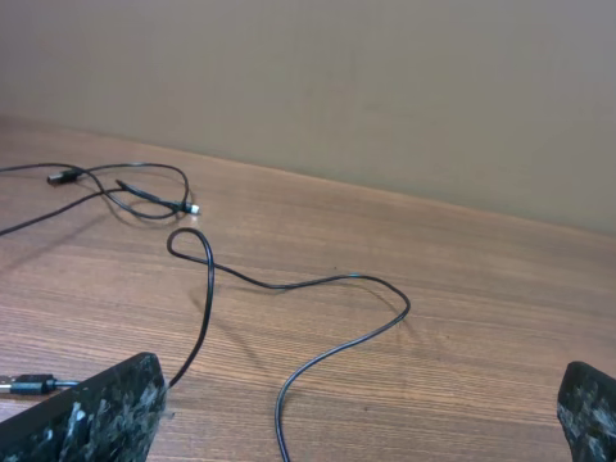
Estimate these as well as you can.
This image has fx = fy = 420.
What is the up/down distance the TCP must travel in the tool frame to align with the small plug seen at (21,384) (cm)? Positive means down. +11.8
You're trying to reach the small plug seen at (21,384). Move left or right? left
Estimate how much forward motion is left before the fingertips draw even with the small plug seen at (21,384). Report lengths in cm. 11.0
